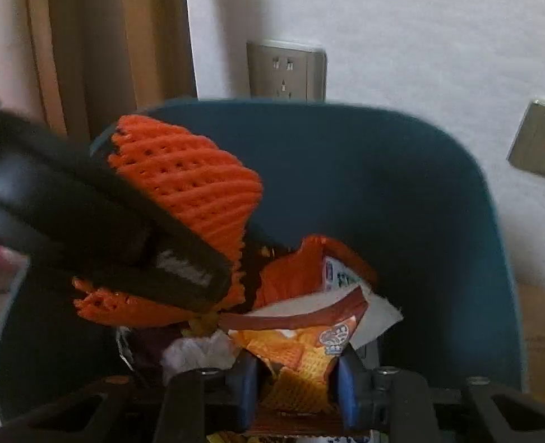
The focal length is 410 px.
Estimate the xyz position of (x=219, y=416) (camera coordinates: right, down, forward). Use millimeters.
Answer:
(-12, 42, 84)

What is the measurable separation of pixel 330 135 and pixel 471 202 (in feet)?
0.294

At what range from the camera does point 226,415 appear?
8.5cm

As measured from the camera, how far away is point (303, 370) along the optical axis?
0.110 metres

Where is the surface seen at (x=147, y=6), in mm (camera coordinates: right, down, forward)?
(-101, -174, 293)

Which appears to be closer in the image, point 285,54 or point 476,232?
point 476,232

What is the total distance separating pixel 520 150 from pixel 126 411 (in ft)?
1.349

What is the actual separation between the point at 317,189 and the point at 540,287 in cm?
39.7

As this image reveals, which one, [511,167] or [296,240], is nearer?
[296,240]

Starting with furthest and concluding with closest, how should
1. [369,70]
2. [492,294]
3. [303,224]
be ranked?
1. [369,70]
2. [303,224]
3. [492,294]

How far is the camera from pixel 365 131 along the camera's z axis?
0.233 meters

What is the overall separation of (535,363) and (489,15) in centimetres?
37.8

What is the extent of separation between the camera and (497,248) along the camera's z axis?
172mm

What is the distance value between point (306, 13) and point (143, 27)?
0.145m

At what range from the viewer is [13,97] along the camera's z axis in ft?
1.315

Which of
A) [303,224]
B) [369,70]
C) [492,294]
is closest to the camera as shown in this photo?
[492,294]

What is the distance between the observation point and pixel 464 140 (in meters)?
0.380

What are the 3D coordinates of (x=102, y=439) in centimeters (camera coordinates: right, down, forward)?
(-3.0, 3.7, 6.1)

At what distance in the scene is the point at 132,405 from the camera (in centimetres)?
7.8

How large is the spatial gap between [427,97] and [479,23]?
0.301 feet

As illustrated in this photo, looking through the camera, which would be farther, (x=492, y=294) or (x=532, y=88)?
(x=532, y=88)

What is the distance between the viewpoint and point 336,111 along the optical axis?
0.229 meters

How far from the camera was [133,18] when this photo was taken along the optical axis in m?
0.304
